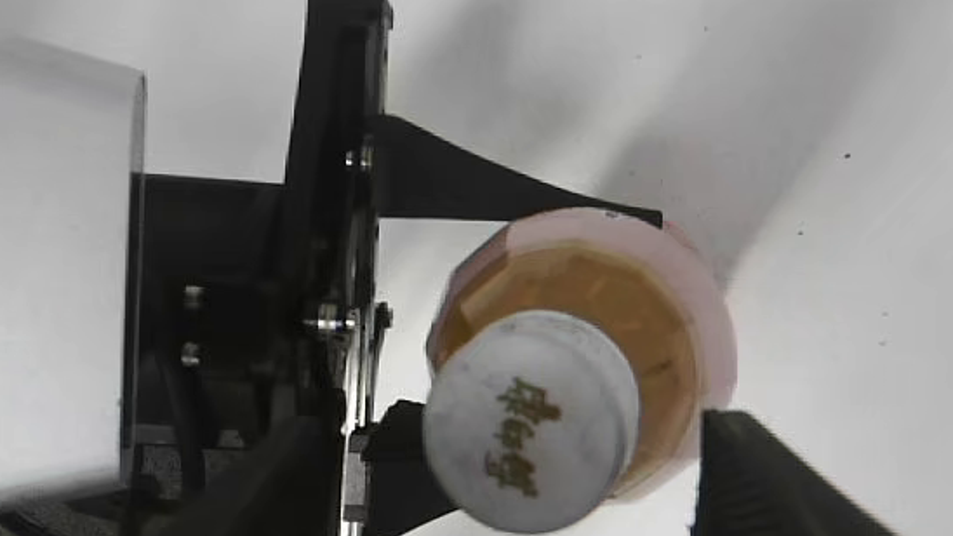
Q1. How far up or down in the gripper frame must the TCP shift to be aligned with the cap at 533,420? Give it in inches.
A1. 0.3 up

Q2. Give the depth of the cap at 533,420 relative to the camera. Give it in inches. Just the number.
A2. 4.8

